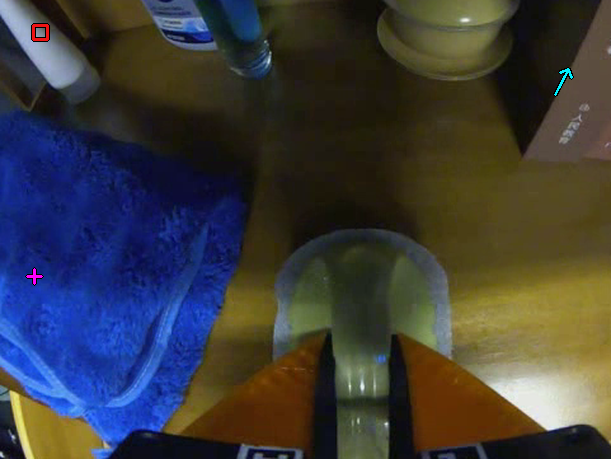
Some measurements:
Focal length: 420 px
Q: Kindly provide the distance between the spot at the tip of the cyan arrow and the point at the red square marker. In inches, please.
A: 12.6 in
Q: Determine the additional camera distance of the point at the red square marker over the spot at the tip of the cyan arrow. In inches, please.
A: 3.4 in
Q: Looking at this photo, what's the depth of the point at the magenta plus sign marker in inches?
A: 6.5 in
